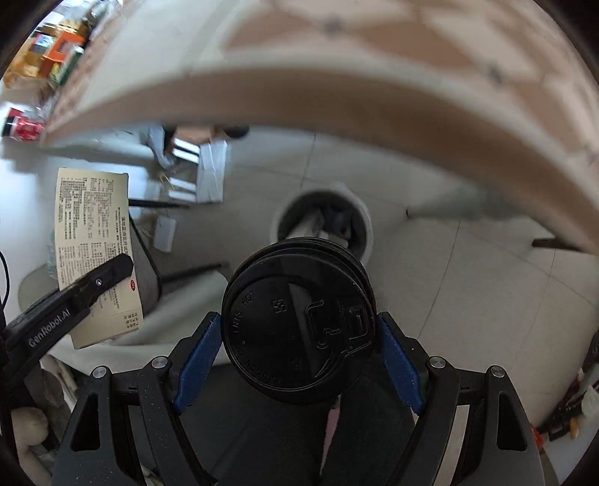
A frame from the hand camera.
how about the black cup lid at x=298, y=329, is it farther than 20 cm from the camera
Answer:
no
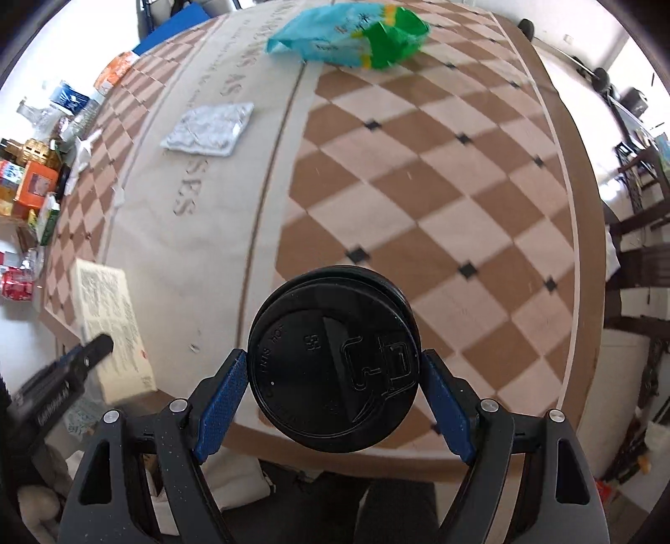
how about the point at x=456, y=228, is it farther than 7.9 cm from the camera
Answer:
yes
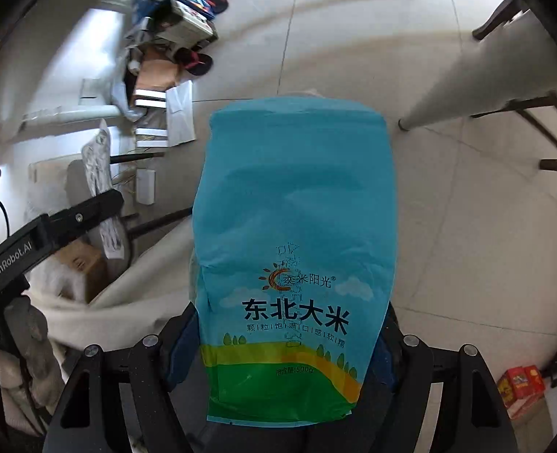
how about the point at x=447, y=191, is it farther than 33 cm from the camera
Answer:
yes
